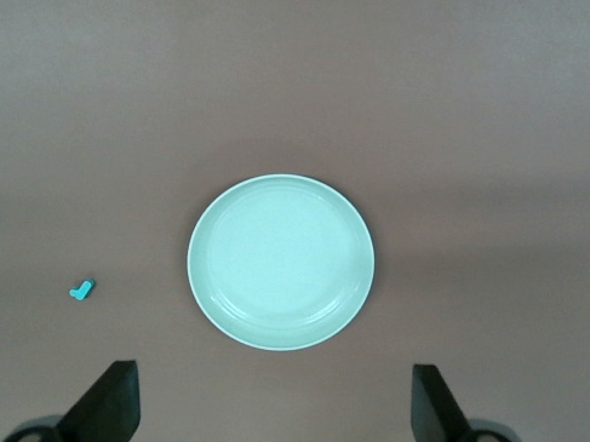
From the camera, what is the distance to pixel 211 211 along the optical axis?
19.30 inches

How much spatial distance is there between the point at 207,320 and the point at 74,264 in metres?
0.16

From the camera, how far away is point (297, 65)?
0.47 meters

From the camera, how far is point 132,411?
0.485 feet

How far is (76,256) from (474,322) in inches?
17.94

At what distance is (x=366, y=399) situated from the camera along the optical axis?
569mm

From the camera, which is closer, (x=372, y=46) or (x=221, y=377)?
(x=372, y=46)

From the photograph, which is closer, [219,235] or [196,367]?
[219,235]

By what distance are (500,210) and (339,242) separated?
18.2 cm

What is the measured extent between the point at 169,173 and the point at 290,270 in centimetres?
16.7

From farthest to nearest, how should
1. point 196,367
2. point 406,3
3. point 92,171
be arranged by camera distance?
point 196,367 → point 92,171 → point 406,3

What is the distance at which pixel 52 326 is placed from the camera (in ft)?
1.78

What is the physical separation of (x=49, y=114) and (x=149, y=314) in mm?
239

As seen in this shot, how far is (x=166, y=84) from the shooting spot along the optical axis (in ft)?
1.55

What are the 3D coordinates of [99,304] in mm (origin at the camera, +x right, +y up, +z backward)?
(-219, -94, -536)

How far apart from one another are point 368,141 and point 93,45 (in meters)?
0.29

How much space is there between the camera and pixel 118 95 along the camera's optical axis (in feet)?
1.56

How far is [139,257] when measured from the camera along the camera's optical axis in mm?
521

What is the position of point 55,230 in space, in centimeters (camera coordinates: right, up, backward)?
(-25.9, -1.0, -51.3)

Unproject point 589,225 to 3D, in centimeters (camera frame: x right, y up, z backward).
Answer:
(33.2, -0.6, -51.4)

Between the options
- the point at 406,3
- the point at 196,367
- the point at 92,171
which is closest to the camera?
the point at 406,3

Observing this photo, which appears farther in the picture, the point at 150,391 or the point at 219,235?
the point at 150,391

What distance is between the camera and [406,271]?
527mm
